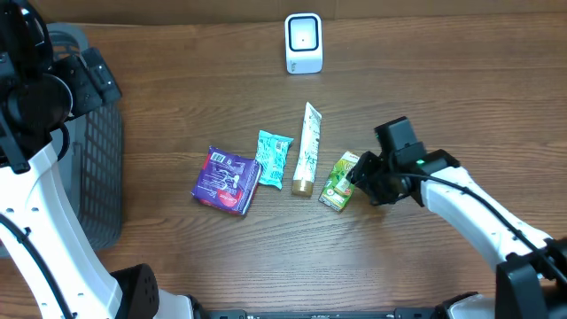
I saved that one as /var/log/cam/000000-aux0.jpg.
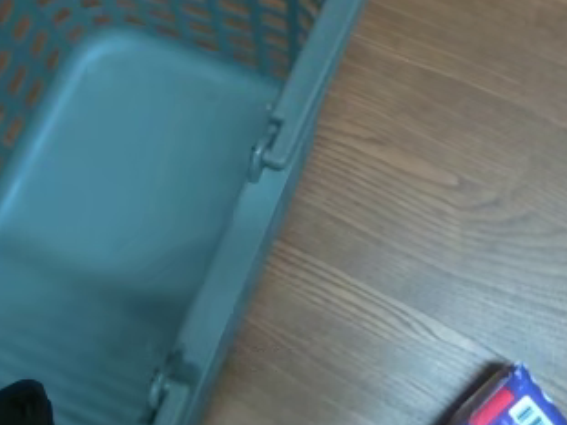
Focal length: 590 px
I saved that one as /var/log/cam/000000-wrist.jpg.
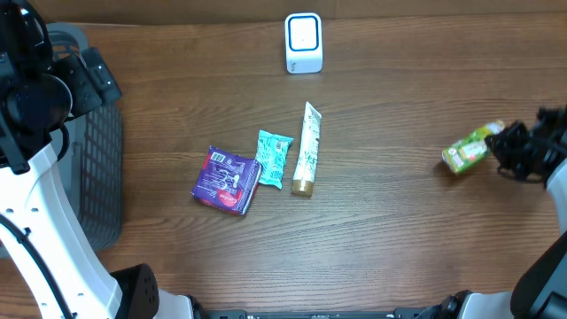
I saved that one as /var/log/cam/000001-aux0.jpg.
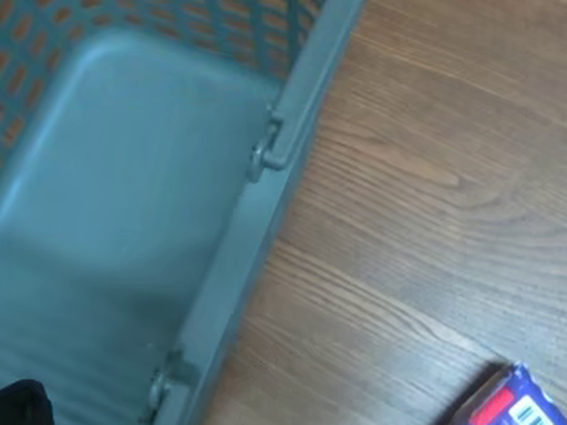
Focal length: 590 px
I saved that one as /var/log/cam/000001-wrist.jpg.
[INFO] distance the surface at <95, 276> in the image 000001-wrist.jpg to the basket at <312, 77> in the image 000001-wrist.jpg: 32.7 cm
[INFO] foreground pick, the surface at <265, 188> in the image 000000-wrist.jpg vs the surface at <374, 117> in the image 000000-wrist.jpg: the surface at <265, 188> in the image 000000-wrist.jpg
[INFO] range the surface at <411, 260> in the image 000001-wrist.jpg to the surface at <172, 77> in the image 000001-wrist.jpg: 26.5 cm
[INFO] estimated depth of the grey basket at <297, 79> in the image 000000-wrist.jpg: 24.2 cm
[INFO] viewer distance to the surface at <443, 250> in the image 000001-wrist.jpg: 50.3 cm
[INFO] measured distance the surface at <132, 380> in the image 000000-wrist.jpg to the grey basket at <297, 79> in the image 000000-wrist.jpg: 32.9 cm
